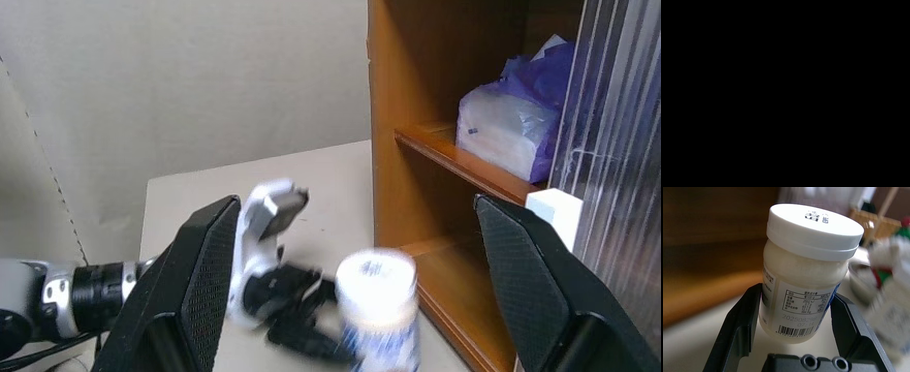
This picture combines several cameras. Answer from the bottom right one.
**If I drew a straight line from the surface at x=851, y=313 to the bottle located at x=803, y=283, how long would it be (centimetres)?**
Around 3 cm.

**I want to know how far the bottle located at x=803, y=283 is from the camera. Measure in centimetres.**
8 cm or so.

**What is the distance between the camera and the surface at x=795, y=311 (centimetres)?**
The surface at x=795, y=311 sits about 9 cm away.

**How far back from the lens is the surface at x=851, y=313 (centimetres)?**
Roughly 8 cm.

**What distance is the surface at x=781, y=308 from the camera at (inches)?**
4 in.

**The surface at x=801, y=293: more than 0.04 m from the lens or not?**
yes

